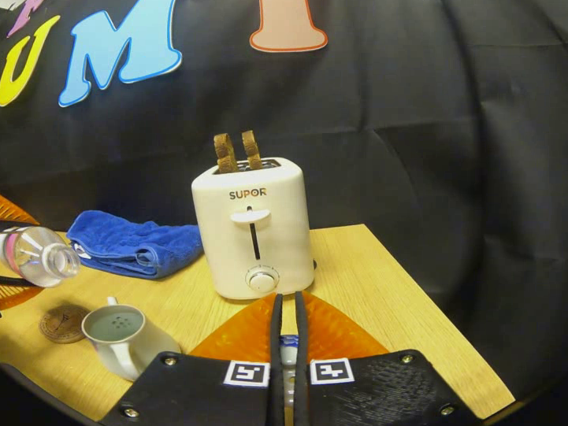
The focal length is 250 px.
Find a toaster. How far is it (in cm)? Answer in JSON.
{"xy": [250, 207], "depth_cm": 23.3}
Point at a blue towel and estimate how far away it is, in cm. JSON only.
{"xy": [146, 250], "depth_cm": 31.7}
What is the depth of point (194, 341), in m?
0.182
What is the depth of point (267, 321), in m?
0.100
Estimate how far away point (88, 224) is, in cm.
41.8
